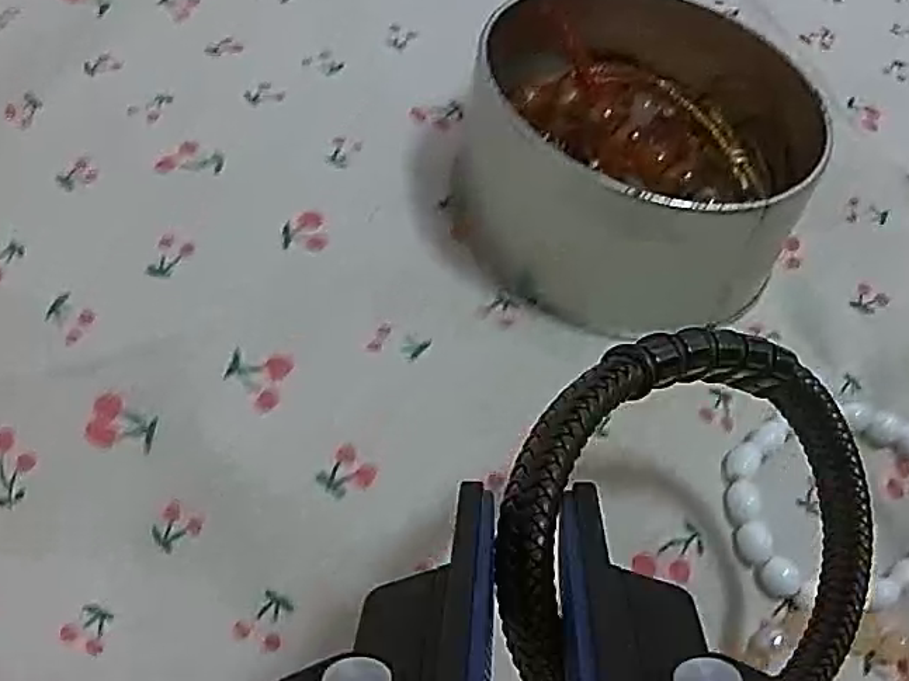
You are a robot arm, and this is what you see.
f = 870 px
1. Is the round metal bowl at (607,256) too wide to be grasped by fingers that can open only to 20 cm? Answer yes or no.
No
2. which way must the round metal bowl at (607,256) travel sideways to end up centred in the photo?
left
